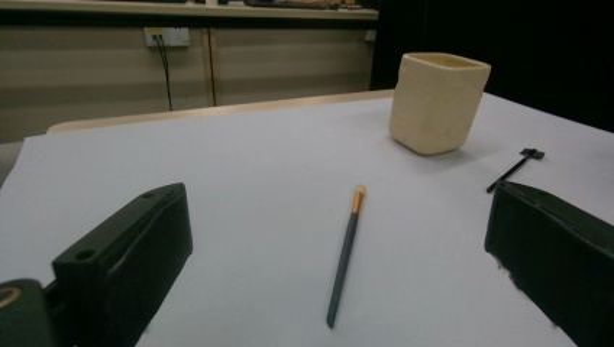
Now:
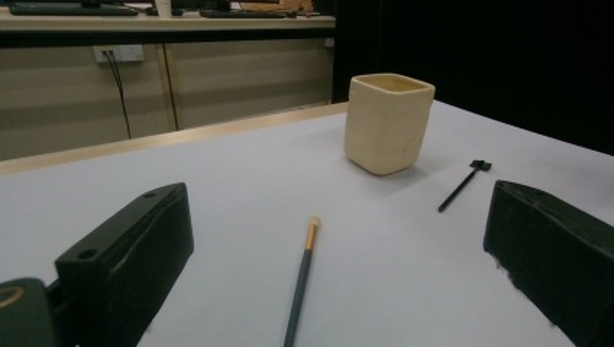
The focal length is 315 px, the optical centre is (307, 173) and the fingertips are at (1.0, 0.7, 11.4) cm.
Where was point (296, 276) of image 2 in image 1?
[342, 236]
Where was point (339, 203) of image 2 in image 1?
[384, 176]
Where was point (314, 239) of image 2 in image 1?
[360, 205]
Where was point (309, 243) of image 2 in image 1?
[355, 208]
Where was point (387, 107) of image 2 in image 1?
[439, 83]
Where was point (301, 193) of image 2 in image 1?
[346, 165]
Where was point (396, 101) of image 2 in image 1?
[449, 77]
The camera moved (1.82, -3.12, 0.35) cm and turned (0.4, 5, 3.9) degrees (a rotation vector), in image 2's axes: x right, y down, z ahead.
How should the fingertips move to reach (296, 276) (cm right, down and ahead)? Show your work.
In image 1: (342, 236)
Lens distortion: small
Without the rotation = (342, 236) rotated by (-0.4, -5, -3.9) degrees = (319, 236)
Shift in y = 236 − 276 = -40 px
Pixels from centre = 236 − 173 = 63 px
Depth = (focal length × move down − pixels from centre × move ahead) ÷ shift = (315 × (-3.12) − 63 × 0.35) ÷ (-40) = (-982.8 − 22.05) ÷ (-40) = -1004.85 ÷ (-40) = 25.1 cm
Right of the camera = (x − centre x) × depth ÷ focal length = (296 − 307) × 25.1 ÷ 315 = -0.9 cm
Down from the camera = (y − centre y) × depth ÷ focal length = (276 − 173) × 25.1 ÷ 315 = 8.2 cm
From the fingertips = (right, down, depth) − fingertips = (-0.9, 8.2, 25.1) − (1.0, 0.7, 11.4) = (-1.9, 7.5, 13.7) cm
Would the fingertips close on that exact spot? no
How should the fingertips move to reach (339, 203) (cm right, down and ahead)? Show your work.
In image 1: (384, 176)
Lens distortion: small
Without the rotation = (384, 176) rotated by (-0.4, -5, -3.9) degrees = (356, 174)
Shift in y = 174 − 203 = -29 px
Pixels from centre = 174 − 173 = 1 px
Depth = (focal length × move down − pixels from centre × move ahead) ÷ shift = (315 × (-3.12) − 1 × 0.35) ÷ (-29) = (-982.8 − 0.35) ÷ (-29) = -983.15 ÷ (-29) = 33.9 cm
Right of the camera = (x − centre x) × depth ÷ focal length = (339 − 307) × 33.9 ÷ 315 = 3.4 cm
Down from the camera = (y − centre y) × depth ÷ focal length = (203 − 173) × 33.9 ÷ 315 = 3.2 cm
From the fingertips = (right, down, depth) − fingertips = (3.4, 3.2, 33.9) − (1.0, 0.7, 11.4) = (2.4, 2.5, 22.5) cm
Would the fingertips close on that exact spot? no
